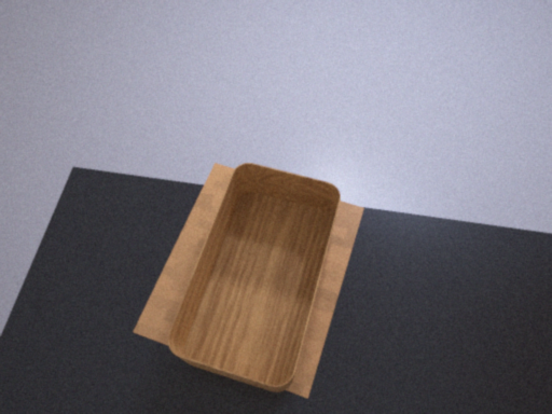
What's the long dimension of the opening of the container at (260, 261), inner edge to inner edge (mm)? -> 298
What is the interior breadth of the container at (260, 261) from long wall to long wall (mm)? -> 167
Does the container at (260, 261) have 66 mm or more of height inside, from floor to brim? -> yes
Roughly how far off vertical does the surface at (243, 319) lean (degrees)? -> 90
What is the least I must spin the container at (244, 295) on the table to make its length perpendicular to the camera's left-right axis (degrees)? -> 18
